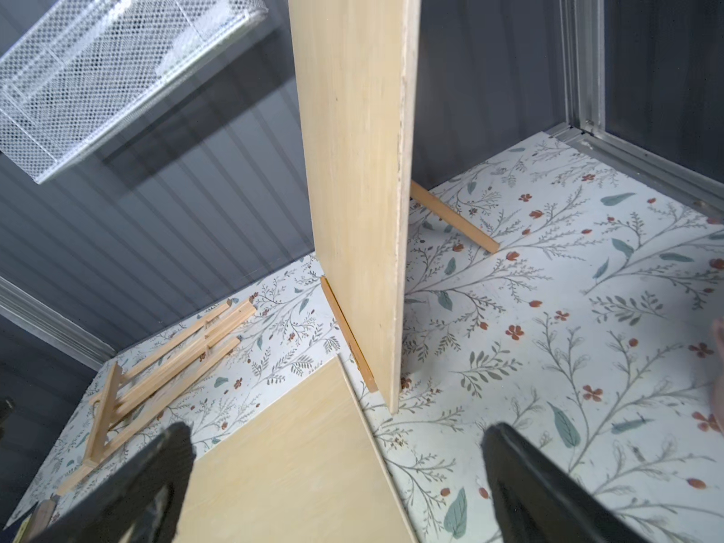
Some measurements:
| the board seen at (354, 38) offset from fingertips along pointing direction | 171 mm. |
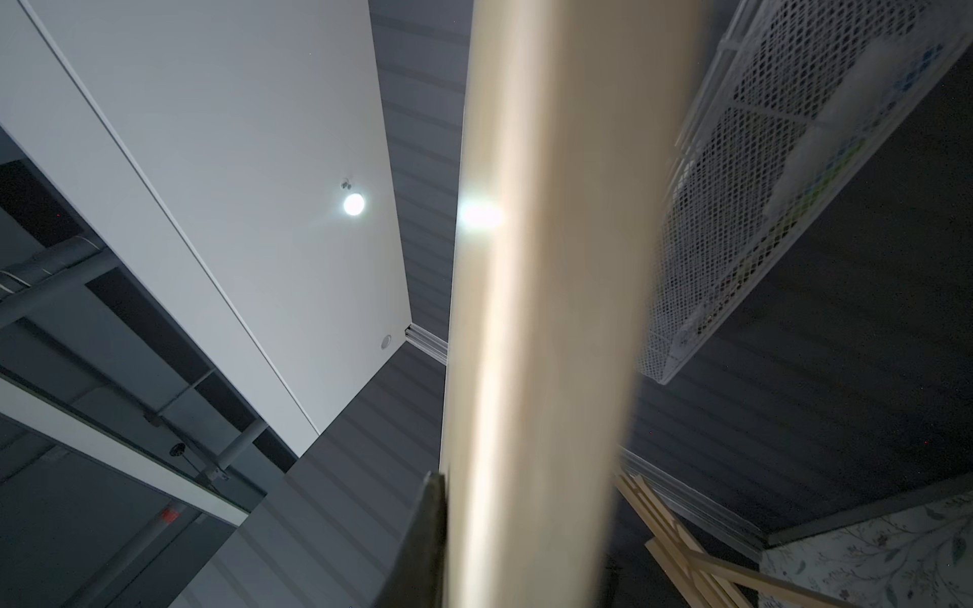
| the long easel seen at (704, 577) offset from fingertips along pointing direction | 146 mm. |
